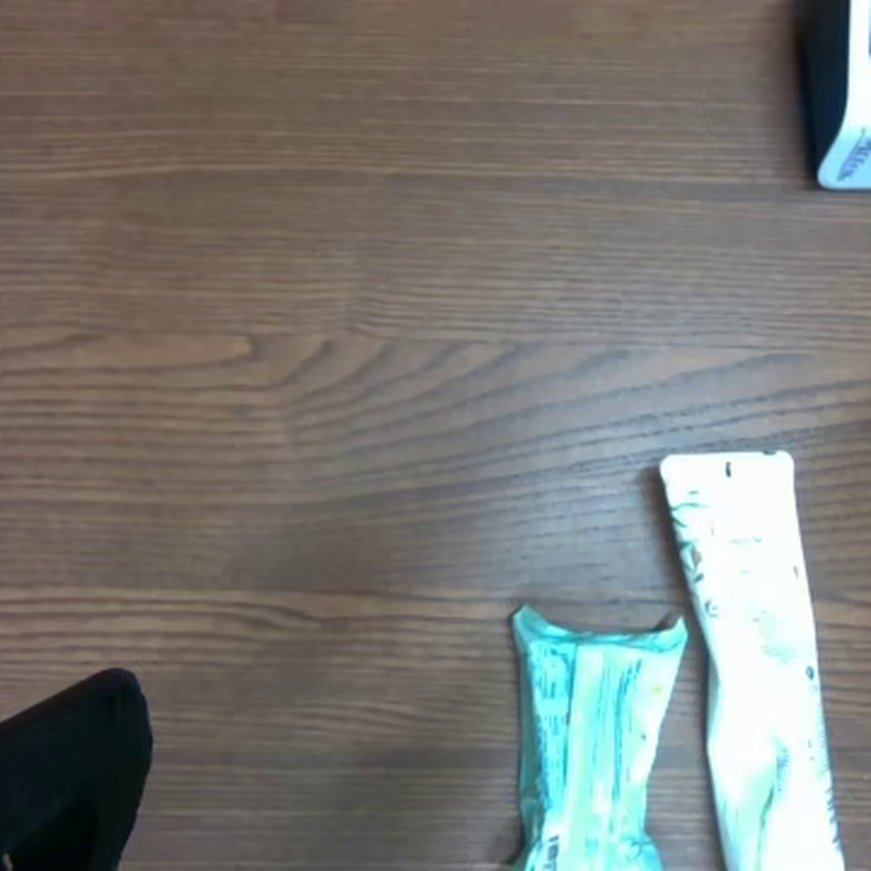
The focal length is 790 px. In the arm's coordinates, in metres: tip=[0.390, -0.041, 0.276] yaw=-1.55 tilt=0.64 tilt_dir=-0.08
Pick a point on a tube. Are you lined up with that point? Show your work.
Tube: at (729, 487)
Spot straight below the gripper: (501, 615)
Error right in the picture ≈ 0.101 m
Error up in the picture ≈ 0.059 m
Picture right, in the arm's axes = (cos(yaw), sin(yaw)) = (cos(-1.55), sin(-1.55)) = (0.021, -1.000)
Picture up, in the arm's axes = (-sin(yaw), cos(yaw)) = (1.000, 0.021)
Move = error right × picture right + error up × picture up = 0.101 × (0.021, -1.000) + 0.059 × (1.000, 0.021) = (0.061, -0.100) m
Goal = tip + move = (0.390, -0.041) + (0.061, -0.100) = (0.451, -0.141) m
Distance to move = √(0.061² + (-0.100)²) = 0.117 m
Lined up (within 0.02 m)? 0.117 ≥ 0.02, so no
